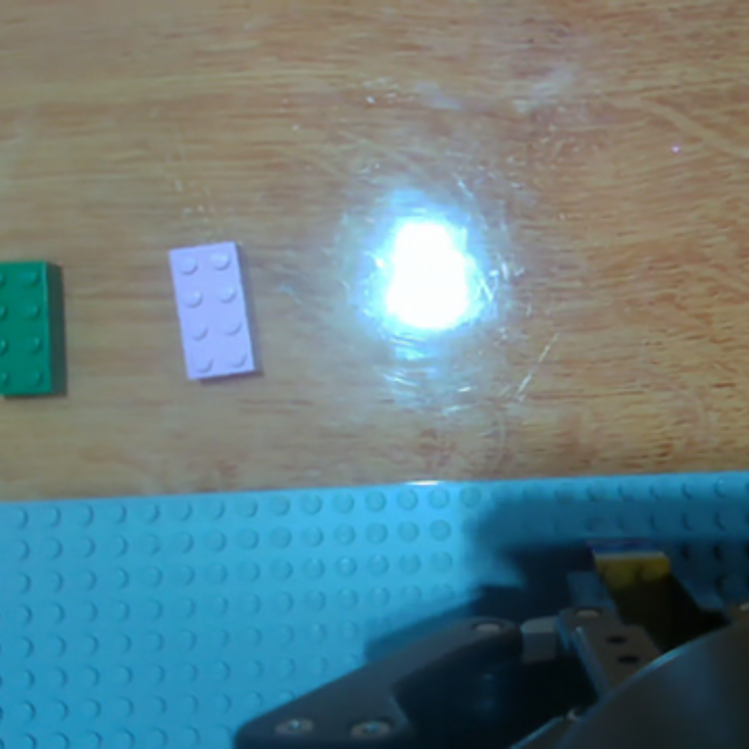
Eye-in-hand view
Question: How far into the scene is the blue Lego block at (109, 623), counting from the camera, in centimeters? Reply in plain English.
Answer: Looking through the camera, the blue Lego block at (109, 623) is about 23 centimeters away.

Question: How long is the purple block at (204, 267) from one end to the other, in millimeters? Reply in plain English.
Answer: Judging from the image, the purple block at (204, 267) is about 32 millimeters long.

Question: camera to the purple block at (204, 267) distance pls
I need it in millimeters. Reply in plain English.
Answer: The purple block at (204, 267) has a depth from the camera of 230 millimeters.

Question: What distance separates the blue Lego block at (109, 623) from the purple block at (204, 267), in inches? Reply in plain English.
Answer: Measured in 3D, the distance from the blue Lego block at (109, 623) to the purple block at (204, 267) is 4 inches.

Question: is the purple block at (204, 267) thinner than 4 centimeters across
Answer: Yes.

